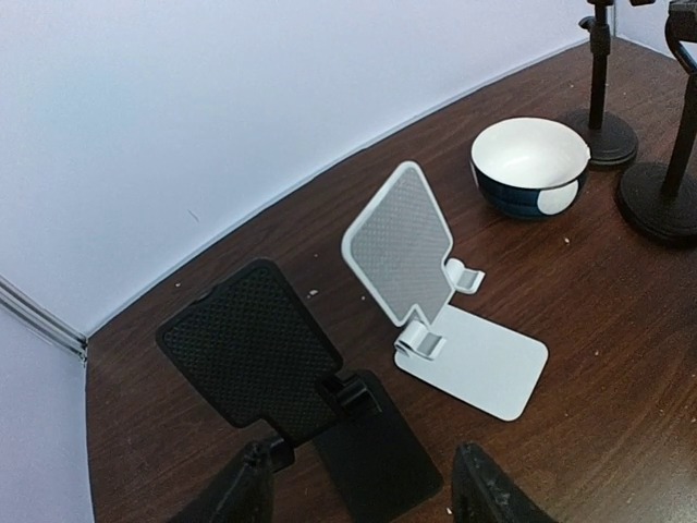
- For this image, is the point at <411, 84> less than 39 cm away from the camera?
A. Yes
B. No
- B
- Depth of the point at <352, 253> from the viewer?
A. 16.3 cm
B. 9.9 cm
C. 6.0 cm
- A
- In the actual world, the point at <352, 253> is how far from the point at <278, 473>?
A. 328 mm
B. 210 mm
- B
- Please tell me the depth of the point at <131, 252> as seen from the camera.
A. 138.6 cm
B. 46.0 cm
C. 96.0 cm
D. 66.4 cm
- B
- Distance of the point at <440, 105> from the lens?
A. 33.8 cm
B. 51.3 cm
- B
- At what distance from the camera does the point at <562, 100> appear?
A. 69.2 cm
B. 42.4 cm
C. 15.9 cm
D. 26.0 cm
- B
